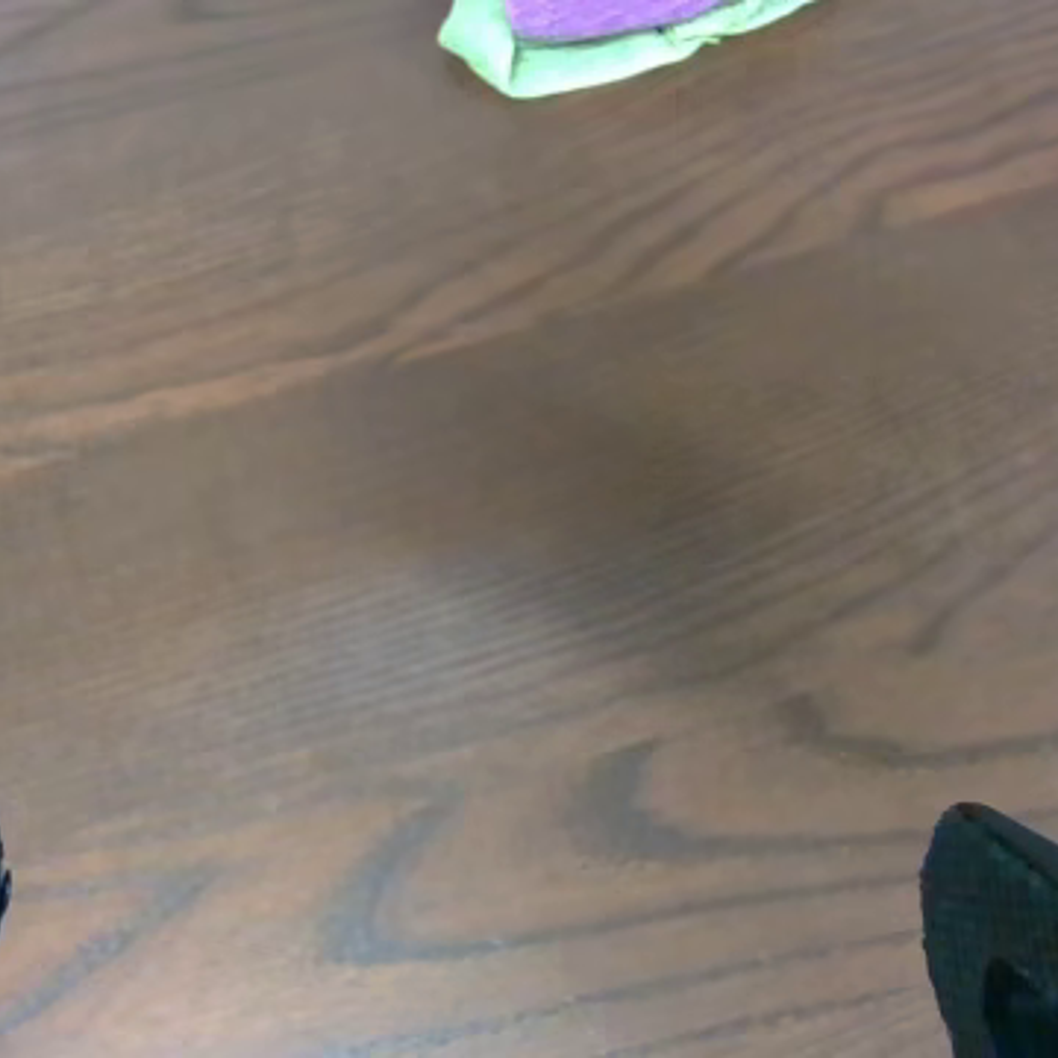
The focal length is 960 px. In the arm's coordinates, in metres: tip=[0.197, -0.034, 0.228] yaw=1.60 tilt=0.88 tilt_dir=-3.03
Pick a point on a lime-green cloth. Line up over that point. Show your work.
Lime-green cloth: pixel (527, 69)
Going straight down, the gripper lands at: (529, 951)
Offset right in the image ≈ 0.011 m
Offset up in the image ≈ 0.389 m
Image right, in the arm's axes = (cos(yaw), sin(yaw)) = (cos(1.60), sin(1.60)) = (-0.029, 1.000)
Image up, in the arm's axes = (-sin(yaw), cos(yaw)) = (-1.000, -0.029)
Move = offset right · image right + offset up · image up = 0.011 · (-0.029, 1.000) + 0.389 · (-1.000, -0.029) = (-0.389, 0.000) m
Target = tip + move = (0.197, -0.034) + (-0.389, 0.000) = (-0.192, -0.034) m
Length of the move = √((-0.389)² + 0.000²) = 0.389 m
Lined up before moving (within 0.02 m)? 0.389 ≥ 0.02, so no
